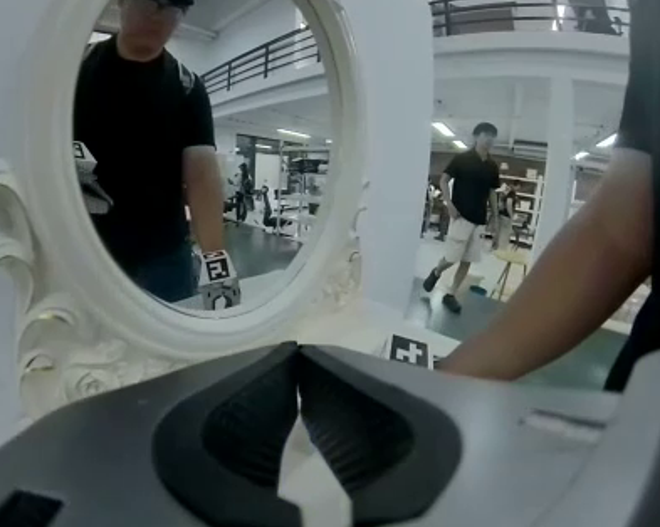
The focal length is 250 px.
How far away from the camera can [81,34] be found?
98mm

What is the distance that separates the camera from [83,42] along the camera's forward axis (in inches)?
4.09

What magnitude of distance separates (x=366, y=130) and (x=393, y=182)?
0.276m

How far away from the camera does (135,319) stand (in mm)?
229

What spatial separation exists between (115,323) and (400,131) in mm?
822

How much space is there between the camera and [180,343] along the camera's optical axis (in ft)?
0.940

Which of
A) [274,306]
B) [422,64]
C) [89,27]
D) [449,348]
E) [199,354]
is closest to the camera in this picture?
[89,27]

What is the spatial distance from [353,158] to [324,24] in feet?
0.896

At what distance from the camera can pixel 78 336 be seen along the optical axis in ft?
0.608

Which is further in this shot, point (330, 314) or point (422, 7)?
point (422, 7)

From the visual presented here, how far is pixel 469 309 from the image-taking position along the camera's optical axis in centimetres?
260.5

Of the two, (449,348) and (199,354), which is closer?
(199,354)

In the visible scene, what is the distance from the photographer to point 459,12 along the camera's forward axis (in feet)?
6.761

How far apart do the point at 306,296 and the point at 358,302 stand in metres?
0.236

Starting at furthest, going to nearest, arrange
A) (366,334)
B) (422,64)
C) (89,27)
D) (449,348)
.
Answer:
1. (422,64)
2. (449,348)
3. (366,334)
4. (89,27)

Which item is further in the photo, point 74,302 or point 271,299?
point 271,299

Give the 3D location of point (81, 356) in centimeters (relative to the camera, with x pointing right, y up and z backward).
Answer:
(-25.7, -11.3, -19.2)

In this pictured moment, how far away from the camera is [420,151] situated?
37.90 inches

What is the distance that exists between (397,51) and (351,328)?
77.9 centimetres

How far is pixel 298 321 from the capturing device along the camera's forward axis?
0.506 m

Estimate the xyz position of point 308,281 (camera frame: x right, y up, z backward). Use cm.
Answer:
(-4.2, -3.5, -49.6)

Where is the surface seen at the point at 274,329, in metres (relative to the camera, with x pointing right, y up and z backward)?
(-0.094, -0.118, -0.437)

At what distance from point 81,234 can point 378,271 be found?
0.748m
